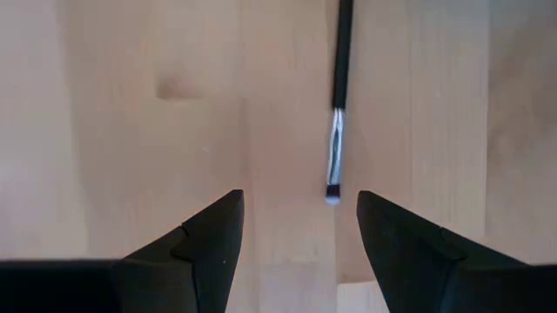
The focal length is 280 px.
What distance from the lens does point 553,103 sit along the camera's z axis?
0.165 meters

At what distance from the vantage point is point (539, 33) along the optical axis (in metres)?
0.160

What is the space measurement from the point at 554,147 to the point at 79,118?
0.274 meters

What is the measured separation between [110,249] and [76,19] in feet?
0.415

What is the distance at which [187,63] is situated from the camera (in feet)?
0.498

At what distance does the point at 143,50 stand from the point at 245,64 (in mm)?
55

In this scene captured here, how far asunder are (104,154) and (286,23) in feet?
0.403

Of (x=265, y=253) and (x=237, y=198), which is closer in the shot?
(x=237, y=198)

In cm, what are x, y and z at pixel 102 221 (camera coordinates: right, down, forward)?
(-9.8, 3.8, 15.8)

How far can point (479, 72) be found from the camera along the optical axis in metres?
0.161

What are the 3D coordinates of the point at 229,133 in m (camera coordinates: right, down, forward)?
(-0.026, -0.012, 0.157)

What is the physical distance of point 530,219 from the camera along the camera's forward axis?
171 millimetres

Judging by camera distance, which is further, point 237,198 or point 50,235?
point 50,235

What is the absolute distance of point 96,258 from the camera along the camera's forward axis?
160 mm

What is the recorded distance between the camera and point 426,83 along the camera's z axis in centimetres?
16.0

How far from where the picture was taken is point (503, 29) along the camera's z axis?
15.9cm

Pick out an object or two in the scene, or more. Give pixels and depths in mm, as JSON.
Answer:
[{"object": "brush", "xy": [338, 113], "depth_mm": 157}]
